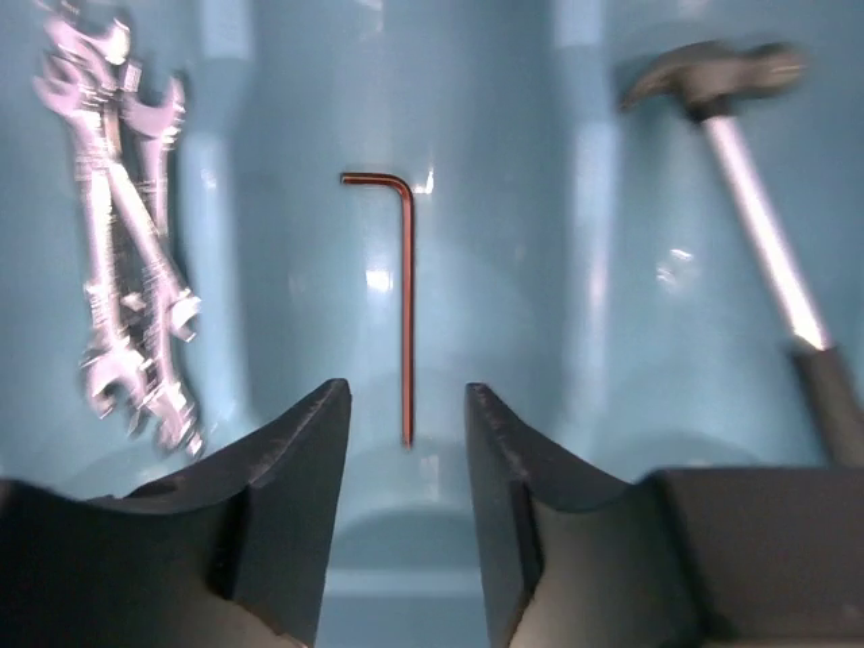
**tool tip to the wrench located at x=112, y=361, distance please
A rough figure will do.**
approximately 6 inches

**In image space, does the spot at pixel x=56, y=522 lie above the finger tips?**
no

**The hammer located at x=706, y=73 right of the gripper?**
yes

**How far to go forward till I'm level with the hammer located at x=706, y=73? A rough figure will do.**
approximately 5 inches

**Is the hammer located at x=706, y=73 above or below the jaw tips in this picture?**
above

